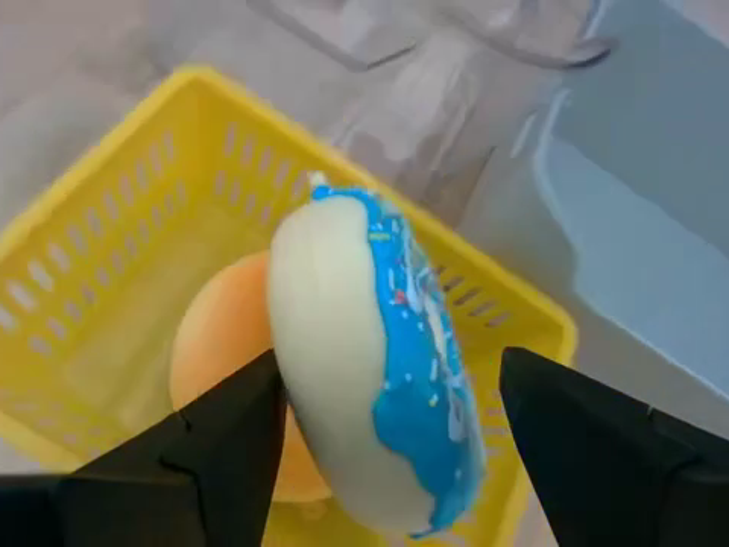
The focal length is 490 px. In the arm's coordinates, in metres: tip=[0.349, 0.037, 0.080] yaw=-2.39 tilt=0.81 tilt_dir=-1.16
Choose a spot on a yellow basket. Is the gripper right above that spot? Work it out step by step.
Yellow basket: at (56, 318)
Where the gripper would land: (392, 364)
Error right in the picture ≈ -0.083 m
Error up in the picture ≈ 0.023 m
Picture right, in the arm's axes = (cos(yaw), sin(yaw)) = (cos(-2.39), sin(-2.39)) = (-0.731, -0.683)
Picture up, in the arm's axes = (-sin(yaw), cos(yaw)) = (0.683, -0.731)
Move = error right * picture right + error up * picture up = -0.083 * (-0.731, -0.683) + 0.023 * (0.683, -0.731) = (0.076, 0.040) m
Target = tip + move = (0.349, 0.037) + (0.076, 0.040) = (0.425, 0.077) m
Distance to move = sqrt(0.076^2 + 0.040^2) = 0.086 m
Lined up (within 0.02 m)? 0.086 >= 0.02, so no
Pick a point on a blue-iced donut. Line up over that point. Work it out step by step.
Blue-iced donut: at (366, 373)
Where the gripper would land: (392, 364)
Error right in the picture ≈ -0.015 m
Error up in the picture ≈ -0.008 m
Picture right, in the arm's axes = (cos(yaw), sin(yaw)) = (cos(-2.39), sin(-2.39)) = (-0.731, -0.683)
Picture up, in the arm's axes = (-sin(yaw), cos(yaw)) = (0.683, -0.731)
Move = error right * picture right + error up * picture up = -0.015 * (-0.731, -0.683) + (-0.008) * (0.683, -0.731) = (0.006, 0.016) m
Target = tip + move = (0.349, 0.037) + (0.006, 0.016) = (0.355, 0.053) m
Distance to move = sqrt(0.006^2 + 0.016^2) = 0.017 m
Lined up before the move (within 0.02 m)? 0.017 < 0.02, so yes
